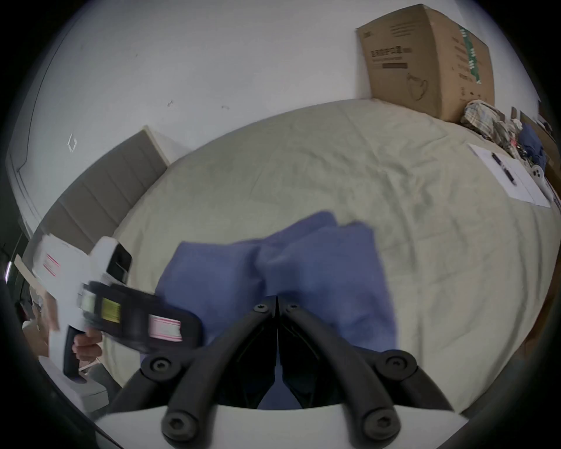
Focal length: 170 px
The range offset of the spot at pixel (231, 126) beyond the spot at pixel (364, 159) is 24.9 inches.
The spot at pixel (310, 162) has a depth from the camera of 13.0 inches.
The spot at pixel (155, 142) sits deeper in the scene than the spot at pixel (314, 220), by 26.0 inches.
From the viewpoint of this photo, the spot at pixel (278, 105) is 32.6 inches away.
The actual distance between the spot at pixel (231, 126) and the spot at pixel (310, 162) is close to 32.8 inches.
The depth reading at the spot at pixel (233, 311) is 5.9 inches.
